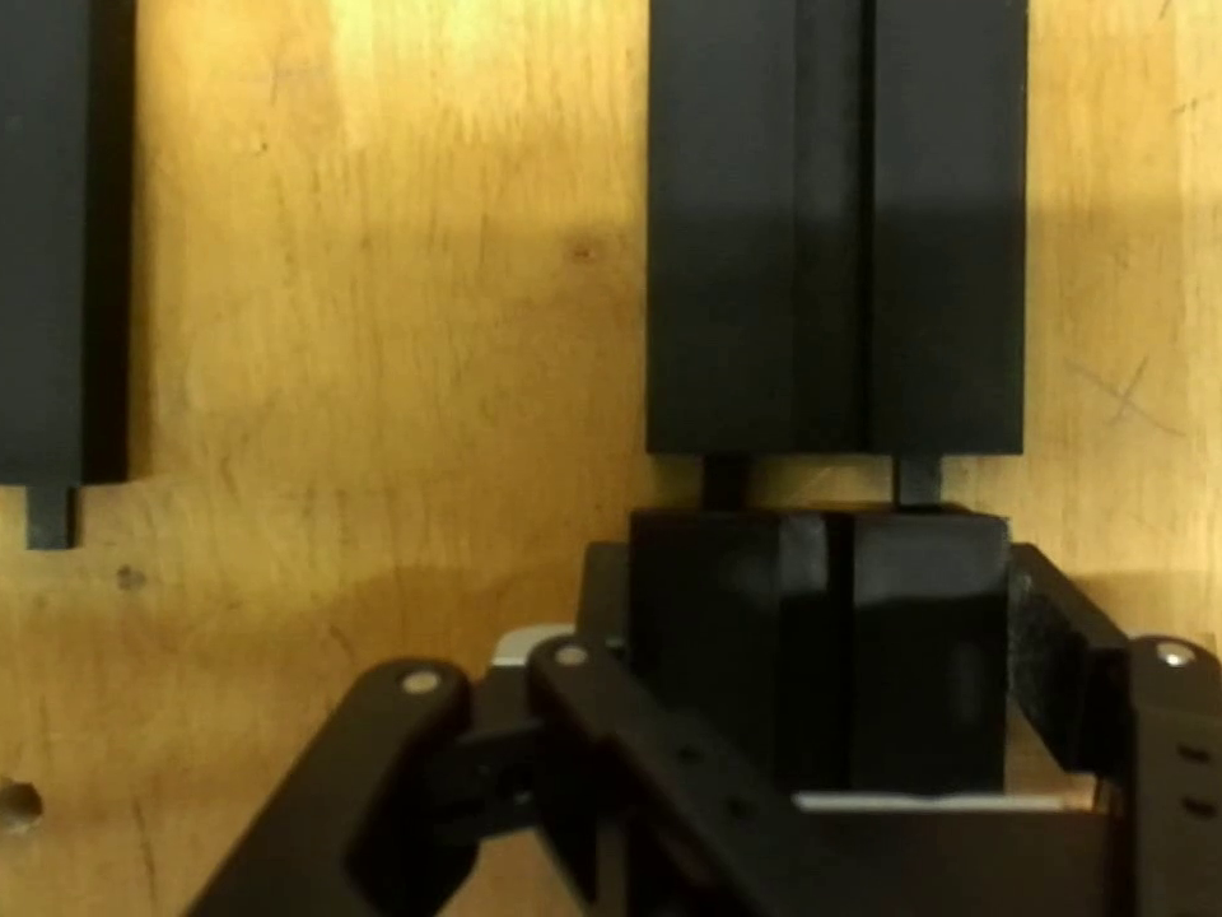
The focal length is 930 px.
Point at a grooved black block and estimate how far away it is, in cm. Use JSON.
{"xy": [950, 42], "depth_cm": 15.9}
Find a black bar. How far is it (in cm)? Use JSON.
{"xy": [40, 55], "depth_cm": 16.1}
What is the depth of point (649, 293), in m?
0.16
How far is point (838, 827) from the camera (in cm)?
9.2
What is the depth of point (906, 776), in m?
0.15
